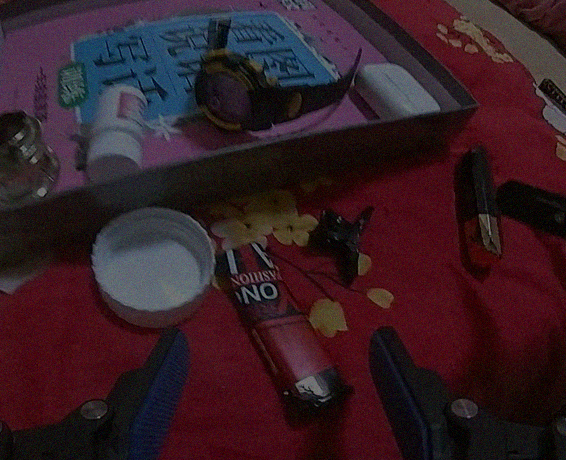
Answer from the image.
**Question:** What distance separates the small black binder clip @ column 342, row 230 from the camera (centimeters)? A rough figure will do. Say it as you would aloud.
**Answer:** Eighteen centimetres.

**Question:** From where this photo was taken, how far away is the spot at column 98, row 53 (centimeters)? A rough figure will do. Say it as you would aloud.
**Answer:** Twenty-two centimetres.

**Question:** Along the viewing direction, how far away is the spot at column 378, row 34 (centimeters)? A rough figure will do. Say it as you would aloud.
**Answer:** Twenty-seven centimetres.

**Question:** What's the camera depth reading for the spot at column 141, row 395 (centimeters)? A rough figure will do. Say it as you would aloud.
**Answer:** Eight centimetres.

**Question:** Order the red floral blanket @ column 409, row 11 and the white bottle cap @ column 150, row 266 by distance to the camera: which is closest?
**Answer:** The white bottle cap.

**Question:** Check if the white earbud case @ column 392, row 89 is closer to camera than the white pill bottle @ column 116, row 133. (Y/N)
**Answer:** N.

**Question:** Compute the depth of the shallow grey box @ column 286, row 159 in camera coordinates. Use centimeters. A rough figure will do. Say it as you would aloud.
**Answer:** Seventeen centimetres.

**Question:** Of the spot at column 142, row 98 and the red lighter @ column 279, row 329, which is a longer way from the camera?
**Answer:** The spot at column 142, row 98.

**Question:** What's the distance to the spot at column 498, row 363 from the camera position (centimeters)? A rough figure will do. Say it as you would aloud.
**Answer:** Sixteen centimetres.

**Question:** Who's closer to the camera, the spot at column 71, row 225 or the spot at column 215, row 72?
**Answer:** The spot at column 71, row 225.

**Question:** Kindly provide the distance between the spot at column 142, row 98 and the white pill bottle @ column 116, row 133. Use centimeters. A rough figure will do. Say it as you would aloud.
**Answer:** Three centimetres.

